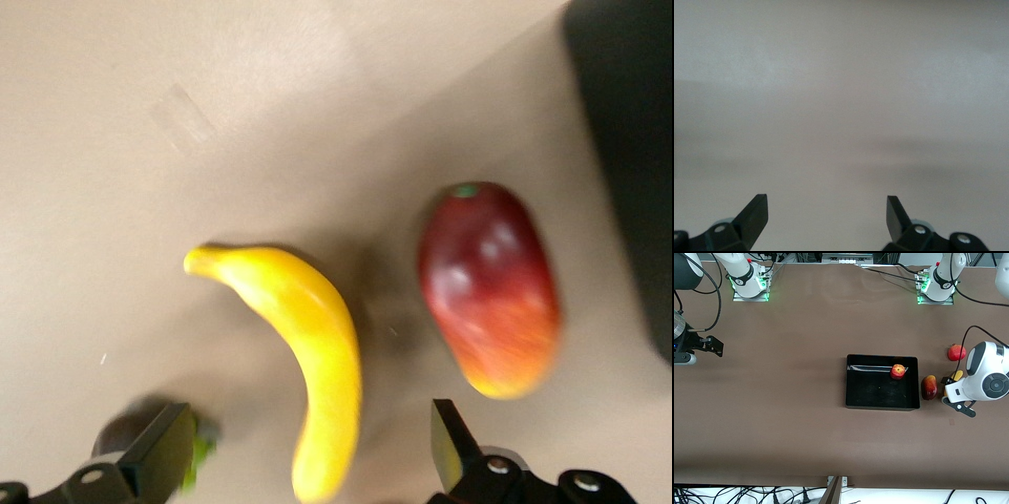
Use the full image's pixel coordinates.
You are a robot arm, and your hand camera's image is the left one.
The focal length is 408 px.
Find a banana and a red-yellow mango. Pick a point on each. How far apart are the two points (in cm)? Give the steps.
Banana: at (316, 357), depth ≈ 22.3 cm
Red-yellow mango: at (489, 289), depth ≈ 18.1 cm
Offset in the image plane ≈ 8.9 cm
Depth offset = 22.3 - 18.1 = 4.2 cm
Total distance = √(offset in the image plane² + depth offset²) = √(8.9² + 4.2²) = 9.8 cm
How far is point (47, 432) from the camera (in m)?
0.289
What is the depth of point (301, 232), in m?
0.230
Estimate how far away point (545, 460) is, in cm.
29.5
